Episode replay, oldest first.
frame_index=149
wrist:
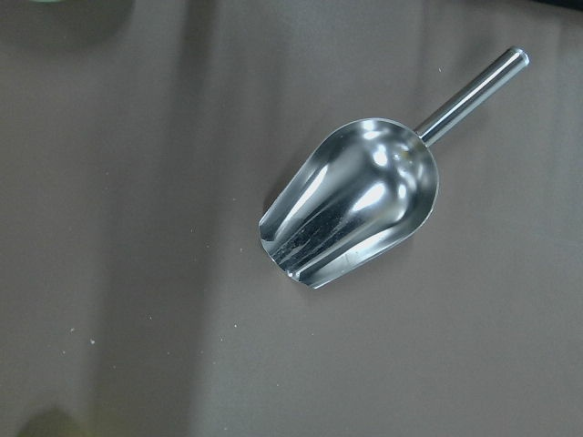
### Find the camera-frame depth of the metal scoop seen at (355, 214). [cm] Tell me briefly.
32.8 cm or so.

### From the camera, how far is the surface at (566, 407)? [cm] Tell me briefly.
Estimated at 36.0 cm.

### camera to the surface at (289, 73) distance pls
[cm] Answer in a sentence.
I'd say 34.8 cm.

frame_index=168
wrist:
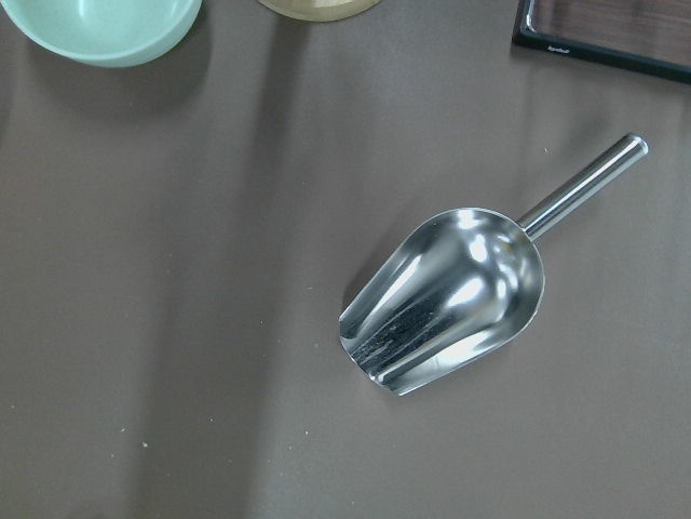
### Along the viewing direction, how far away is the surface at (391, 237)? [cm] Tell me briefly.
Looks like 36.9 cm.

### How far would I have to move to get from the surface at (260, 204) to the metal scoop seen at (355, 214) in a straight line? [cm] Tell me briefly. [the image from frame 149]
Straight line: 7.9 cm.

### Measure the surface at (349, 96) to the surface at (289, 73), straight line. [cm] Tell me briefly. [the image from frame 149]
Straight line: 5.3 cm.

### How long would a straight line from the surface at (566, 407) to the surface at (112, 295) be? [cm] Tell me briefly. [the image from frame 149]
roughly 39.6 cm

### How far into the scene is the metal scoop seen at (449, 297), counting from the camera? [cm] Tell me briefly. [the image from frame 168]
Close to 34.4 cm.

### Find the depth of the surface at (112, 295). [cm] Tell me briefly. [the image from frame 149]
Roughly 34.5 cm from the viewpoint.

